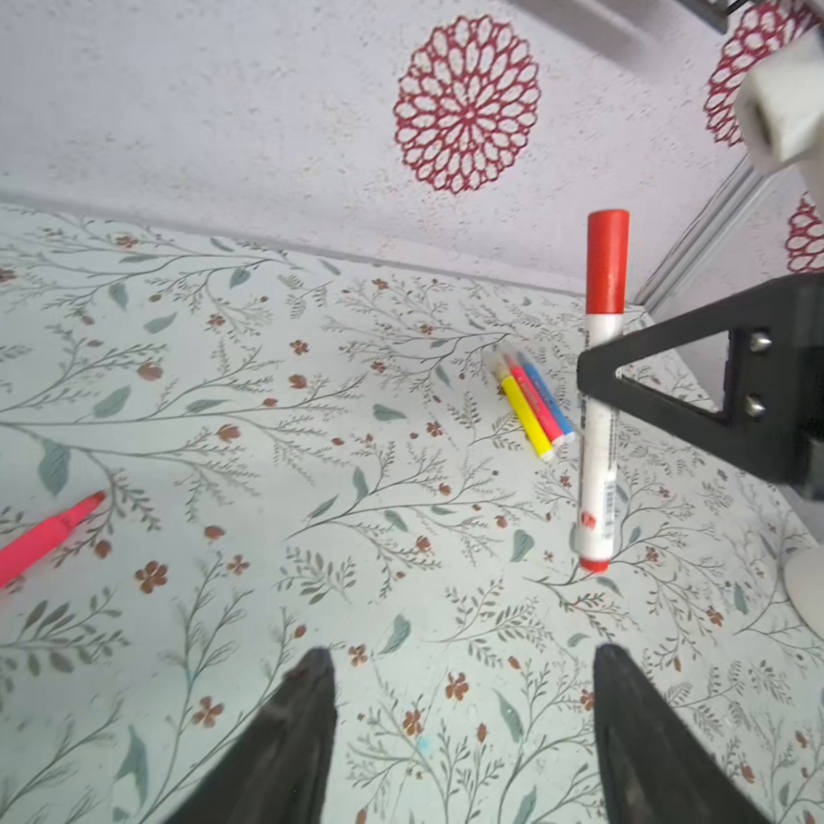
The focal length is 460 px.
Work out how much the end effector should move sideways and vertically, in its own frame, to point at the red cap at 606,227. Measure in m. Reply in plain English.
The sideways and vertical offset from the gripper's axis to the red cap at 606,227 is 0.056 m to the right and 0.066 m up.

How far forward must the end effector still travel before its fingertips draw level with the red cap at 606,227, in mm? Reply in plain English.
The remaining forward travel before the fingers are even with the red cap at 606,227 is 131 mm.

